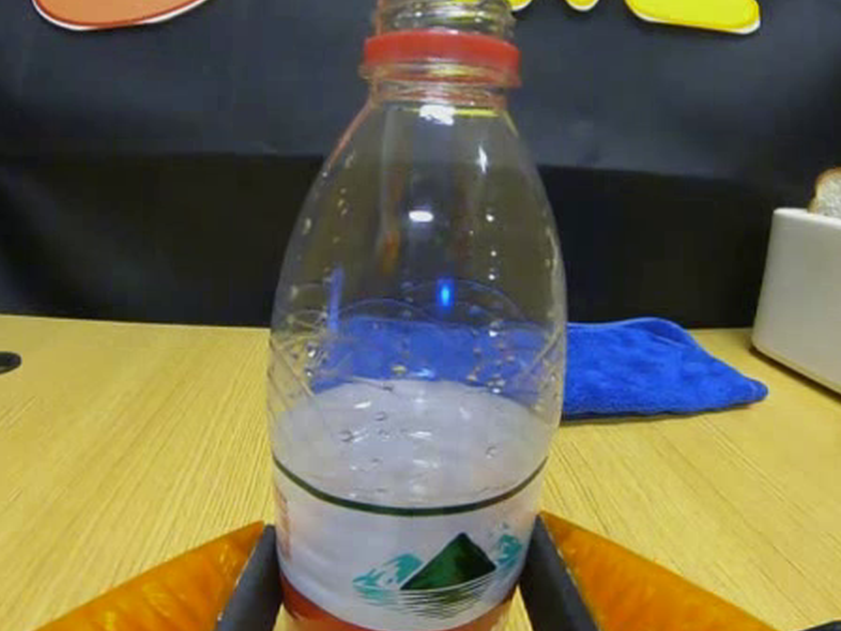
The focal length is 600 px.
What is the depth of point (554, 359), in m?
0.11
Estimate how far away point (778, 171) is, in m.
0.49
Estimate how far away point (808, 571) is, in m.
0.19
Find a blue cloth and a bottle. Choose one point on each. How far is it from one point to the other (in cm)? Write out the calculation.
Blue cloth: pixel (642, 372), depth: about 38.6 cm
Bottle: pixel (417, 307), depth: about 9.6 cm
Offset across the image: about 16.9 cm
Depth offset = 38.6 - 9.6 = 29.0 cm
Distance = sqrt(offset across the image^2 + depth offset^2) = sqrt(16.9^2 + 29.0^2) = 33.6 cm
